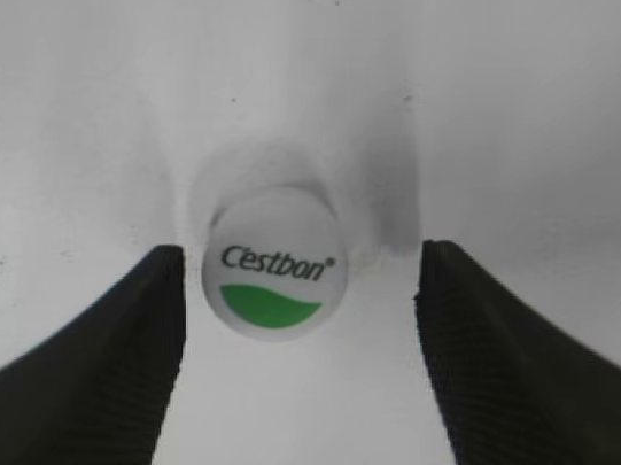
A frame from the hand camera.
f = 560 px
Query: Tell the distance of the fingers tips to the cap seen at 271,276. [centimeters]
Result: about 1.5 centimeters
